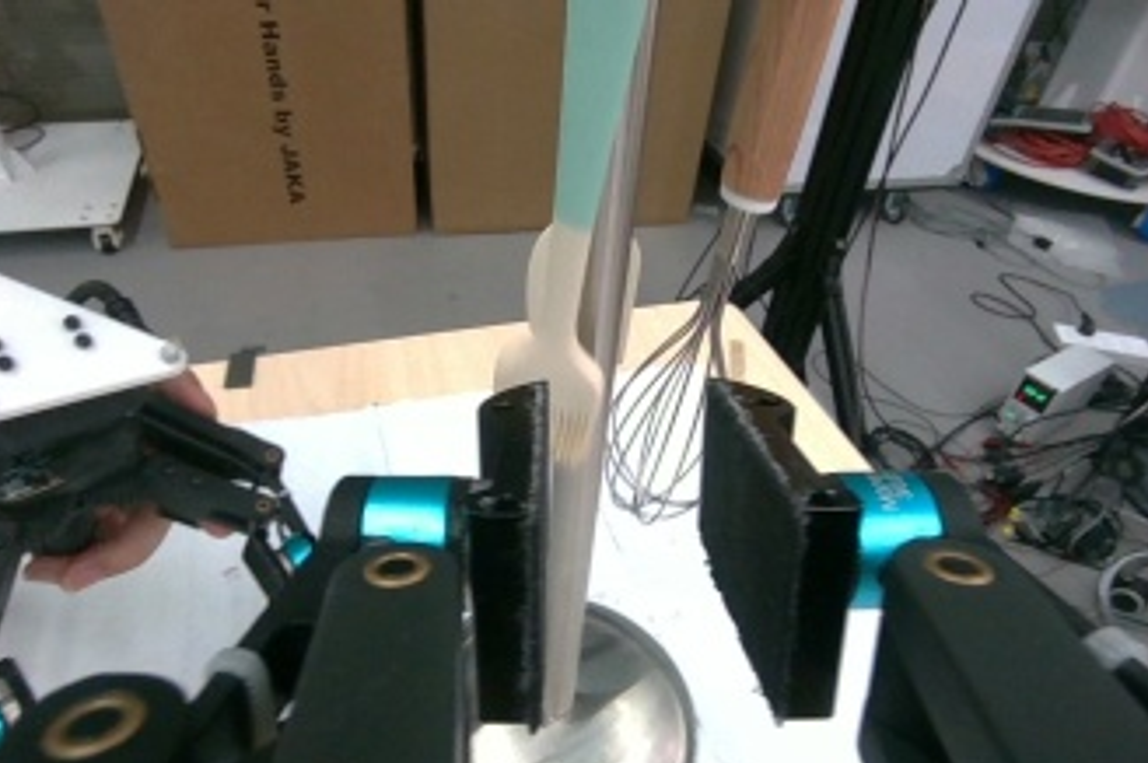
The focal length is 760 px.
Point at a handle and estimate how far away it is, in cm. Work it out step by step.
Position in the image: (768, 113)
Edge pixels: (739, 90), (806, 111)
Size in the image = √((806 − 739)² + (111 − 90)²) = 70 px
Real size ≈ 1.9 cm
Depth = focal length × real size ÷ size in the image = 760 × 1.9 ÷ 70 = 20.6 cm
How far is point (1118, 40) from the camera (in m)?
2.580
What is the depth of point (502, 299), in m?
1.841
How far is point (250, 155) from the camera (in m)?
1.792
